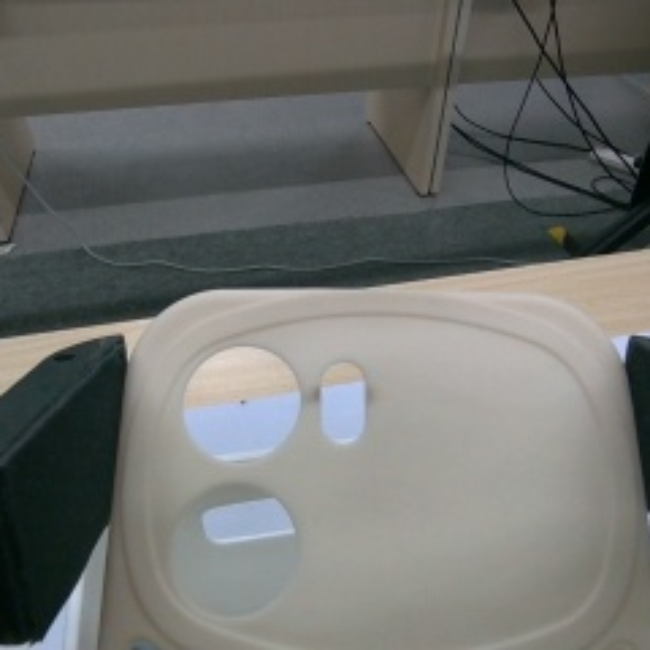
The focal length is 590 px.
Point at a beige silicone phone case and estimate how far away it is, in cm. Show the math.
Position in the image: (461, 543)
Edge pixels: (120, 469), (637, 469)
Size in the image = 637 - 120 = 517 px
True size ~ 7.8 cm
Depth = focal length * true size / size in the image = 590 * 7.8 / 517 = 8.9 cm
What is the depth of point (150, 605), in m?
0.09
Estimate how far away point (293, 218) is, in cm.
167.0
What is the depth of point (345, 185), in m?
1.80
